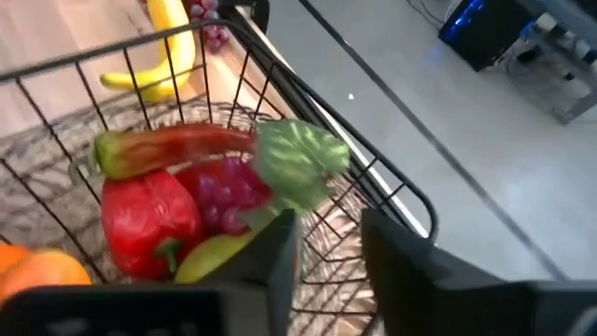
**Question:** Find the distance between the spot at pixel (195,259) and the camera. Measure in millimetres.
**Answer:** 185

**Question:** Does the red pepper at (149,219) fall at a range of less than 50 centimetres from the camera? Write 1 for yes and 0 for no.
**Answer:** 1

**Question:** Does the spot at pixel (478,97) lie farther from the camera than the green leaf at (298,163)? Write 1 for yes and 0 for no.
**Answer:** 1

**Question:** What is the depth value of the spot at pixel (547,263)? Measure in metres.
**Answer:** 1.548

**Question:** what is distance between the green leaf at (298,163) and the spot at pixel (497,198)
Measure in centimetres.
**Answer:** 189.9

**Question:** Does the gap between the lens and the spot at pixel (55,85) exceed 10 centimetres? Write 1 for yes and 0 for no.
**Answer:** 1

